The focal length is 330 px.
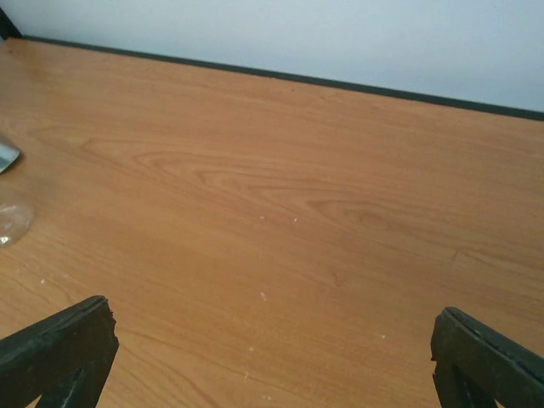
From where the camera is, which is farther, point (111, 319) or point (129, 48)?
point (129, 48)

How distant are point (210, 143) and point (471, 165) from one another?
1.003 feet

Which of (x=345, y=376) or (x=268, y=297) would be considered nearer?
(x=345, y=376)

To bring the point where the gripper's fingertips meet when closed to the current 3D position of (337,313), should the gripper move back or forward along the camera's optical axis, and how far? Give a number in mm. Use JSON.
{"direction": "forward", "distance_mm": 191}

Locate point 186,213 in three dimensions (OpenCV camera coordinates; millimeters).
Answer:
(-95, 11, 369)

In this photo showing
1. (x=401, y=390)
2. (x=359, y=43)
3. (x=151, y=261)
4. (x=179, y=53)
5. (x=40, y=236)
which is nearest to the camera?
(x=401, y=390)

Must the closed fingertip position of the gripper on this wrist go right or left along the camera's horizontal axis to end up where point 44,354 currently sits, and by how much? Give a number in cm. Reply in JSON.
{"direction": "left", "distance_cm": 4.7}

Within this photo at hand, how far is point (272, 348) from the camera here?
0.277 meters

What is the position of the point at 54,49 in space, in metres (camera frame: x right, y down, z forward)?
(-0.423, -0.299, 0.640)

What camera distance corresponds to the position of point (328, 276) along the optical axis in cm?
30.6

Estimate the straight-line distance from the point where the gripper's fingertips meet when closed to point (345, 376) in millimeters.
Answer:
200

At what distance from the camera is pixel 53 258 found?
1.172 ft

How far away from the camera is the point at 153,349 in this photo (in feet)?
0.946

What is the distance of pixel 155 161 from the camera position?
42.2 cm

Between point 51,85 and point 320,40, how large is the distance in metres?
0.457

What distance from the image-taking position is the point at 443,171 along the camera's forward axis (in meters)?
0.356

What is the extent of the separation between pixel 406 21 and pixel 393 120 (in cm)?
11.5

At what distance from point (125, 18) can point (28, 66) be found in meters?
0.213

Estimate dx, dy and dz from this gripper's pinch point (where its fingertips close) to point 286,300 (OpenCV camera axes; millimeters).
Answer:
(12, 53, 204)

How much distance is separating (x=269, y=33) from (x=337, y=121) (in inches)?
6.98

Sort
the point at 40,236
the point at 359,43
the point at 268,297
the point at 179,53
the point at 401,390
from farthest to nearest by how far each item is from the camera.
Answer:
1. the point at 179,53
2. the point at 359,43
3. the point at 40,236
4. the point at 268,297
5. the point at 401,390

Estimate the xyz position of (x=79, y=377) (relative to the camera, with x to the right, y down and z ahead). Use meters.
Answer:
(-0.048, 0.043, 0.081)

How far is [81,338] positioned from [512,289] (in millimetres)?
321

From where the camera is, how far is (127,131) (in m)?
0.464

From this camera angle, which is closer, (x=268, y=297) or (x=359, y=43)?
(x=268, y=297)

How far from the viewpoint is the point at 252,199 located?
36.9cm

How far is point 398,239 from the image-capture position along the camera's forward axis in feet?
1.043
